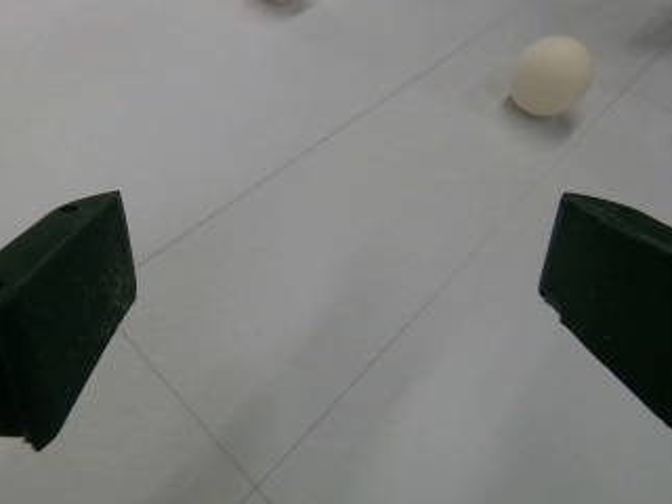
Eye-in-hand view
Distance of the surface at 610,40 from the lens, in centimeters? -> 32.2 cm.
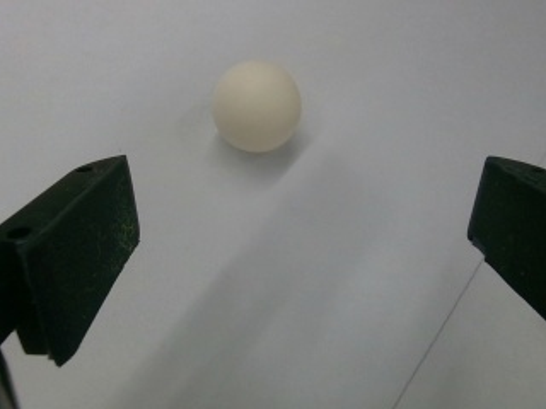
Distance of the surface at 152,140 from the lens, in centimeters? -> 18.1 cm.
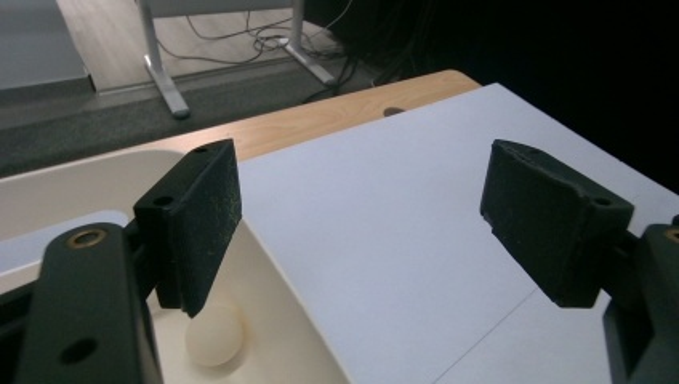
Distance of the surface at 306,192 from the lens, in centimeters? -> 39.6 cm.
